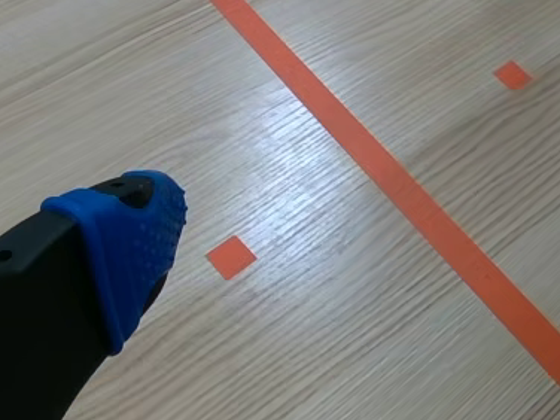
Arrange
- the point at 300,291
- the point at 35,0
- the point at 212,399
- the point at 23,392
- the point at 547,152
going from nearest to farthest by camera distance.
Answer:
1. the point at 23,392
2. the point at 212,399
3. the point at 300,291
4. the point at 547,152
5. the point at 35,0

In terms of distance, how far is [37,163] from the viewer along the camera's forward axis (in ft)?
1.189

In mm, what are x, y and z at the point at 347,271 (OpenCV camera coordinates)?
(37, 33, 316)

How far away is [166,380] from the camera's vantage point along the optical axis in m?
0.297

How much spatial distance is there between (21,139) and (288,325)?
20.3 cm

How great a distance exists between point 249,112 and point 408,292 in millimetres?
150

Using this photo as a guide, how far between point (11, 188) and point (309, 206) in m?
0.174

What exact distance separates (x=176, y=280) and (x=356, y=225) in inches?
4.02

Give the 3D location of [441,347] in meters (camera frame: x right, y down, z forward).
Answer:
(0.082, 0.070, 0.294)

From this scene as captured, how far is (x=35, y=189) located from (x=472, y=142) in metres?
0.262

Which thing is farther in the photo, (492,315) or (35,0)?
(35,0)

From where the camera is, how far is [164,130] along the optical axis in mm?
368

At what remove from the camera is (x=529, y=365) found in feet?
0.938

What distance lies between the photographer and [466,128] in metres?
0.354

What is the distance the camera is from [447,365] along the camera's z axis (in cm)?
28.9

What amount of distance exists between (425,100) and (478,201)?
0.078m

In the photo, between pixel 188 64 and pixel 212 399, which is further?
pixel 188 64

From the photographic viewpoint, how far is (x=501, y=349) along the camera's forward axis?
0.954ft

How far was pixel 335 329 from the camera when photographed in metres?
0.302

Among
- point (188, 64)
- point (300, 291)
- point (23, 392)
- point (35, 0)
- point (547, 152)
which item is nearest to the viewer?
point (23, 392)

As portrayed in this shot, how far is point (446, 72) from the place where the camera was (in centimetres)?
37.6

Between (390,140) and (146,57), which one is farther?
(146,57)

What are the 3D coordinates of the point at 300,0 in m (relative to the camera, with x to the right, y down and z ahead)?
(0.015, -0.151, 0.414)
